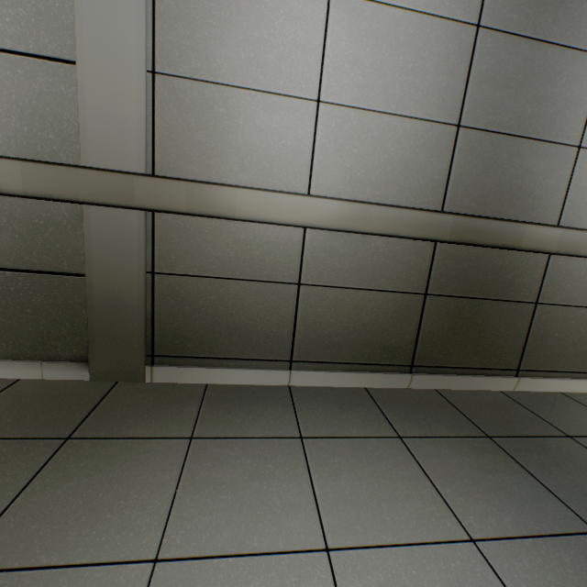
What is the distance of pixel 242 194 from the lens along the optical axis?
1543mm

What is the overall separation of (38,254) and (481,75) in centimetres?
256

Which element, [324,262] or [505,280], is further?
[505,280]

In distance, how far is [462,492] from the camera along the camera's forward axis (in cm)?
117

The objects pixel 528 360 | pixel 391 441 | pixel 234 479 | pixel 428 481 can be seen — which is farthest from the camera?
pixel 528 360

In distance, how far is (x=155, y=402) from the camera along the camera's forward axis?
1539 millimetres

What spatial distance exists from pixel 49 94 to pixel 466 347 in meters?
2.72

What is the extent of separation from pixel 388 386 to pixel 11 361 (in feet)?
7.23

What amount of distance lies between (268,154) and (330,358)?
125 cm

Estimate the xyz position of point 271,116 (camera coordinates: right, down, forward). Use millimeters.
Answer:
(-116, -915, 1521)

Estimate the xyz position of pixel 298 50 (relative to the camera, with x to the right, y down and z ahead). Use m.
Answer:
(0.03, -1.22, 1.47)

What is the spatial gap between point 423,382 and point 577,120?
1838 millimetres

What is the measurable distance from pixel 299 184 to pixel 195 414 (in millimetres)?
1321

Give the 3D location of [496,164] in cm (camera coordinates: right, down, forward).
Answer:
(120, -76, 174)

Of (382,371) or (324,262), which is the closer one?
(324,262)

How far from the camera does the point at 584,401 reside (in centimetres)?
204

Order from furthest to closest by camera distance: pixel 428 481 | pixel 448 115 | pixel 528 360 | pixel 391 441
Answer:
1. pixel 528 360
2. pixel 448 115
3. pixel 391 441
4. pixel 428 481

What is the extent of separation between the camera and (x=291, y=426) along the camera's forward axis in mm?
1455

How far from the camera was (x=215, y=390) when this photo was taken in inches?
67.2

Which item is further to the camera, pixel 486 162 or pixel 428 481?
pixel 486 162

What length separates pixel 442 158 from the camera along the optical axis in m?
1.69

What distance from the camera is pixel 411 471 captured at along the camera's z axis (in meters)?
1.25

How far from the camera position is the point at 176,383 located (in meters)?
1.73
